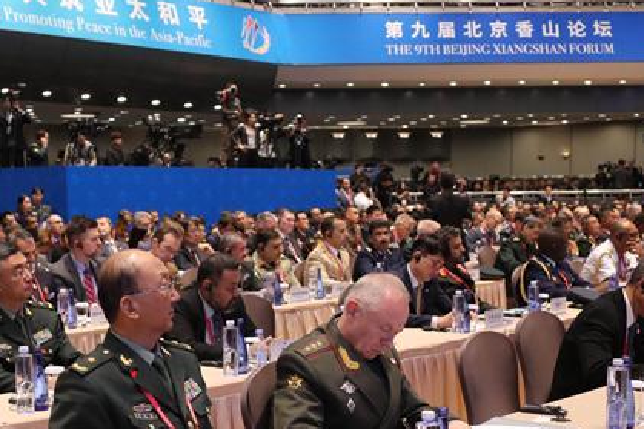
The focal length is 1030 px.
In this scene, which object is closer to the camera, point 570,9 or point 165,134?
point 165,134

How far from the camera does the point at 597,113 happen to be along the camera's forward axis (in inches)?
1148

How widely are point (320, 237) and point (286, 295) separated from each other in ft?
7.40

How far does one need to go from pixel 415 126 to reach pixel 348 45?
846cm

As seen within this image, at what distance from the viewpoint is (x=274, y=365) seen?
324cm

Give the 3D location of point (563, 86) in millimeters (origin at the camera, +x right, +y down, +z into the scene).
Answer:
(6516, -3425, 29138)

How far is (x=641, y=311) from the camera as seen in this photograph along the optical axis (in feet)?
14.7

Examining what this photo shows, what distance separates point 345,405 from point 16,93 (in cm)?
1733

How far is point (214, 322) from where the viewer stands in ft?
18.0

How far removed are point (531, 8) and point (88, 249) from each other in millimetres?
20037

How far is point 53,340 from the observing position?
4.66m

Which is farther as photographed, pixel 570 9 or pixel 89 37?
pixel 570 9

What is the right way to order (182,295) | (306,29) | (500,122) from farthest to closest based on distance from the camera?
(500,122) → (306,29) → (182,295)

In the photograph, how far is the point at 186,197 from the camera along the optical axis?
14.9 meters

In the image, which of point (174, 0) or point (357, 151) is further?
point (357, 151)

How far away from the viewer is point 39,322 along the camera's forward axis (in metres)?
4.65

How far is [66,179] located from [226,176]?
3071mm

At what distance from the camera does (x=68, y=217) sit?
12964 millimetres

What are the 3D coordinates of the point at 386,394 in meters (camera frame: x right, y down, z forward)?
(0.21, 0.58, 3.32)

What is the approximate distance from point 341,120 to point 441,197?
14.9 metres

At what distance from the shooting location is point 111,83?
66.1 feet

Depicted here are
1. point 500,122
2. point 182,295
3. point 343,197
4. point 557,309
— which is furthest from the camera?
point 500,122

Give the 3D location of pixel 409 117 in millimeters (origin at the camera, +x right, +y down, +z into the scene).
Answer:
(2337, -2596, 28549)
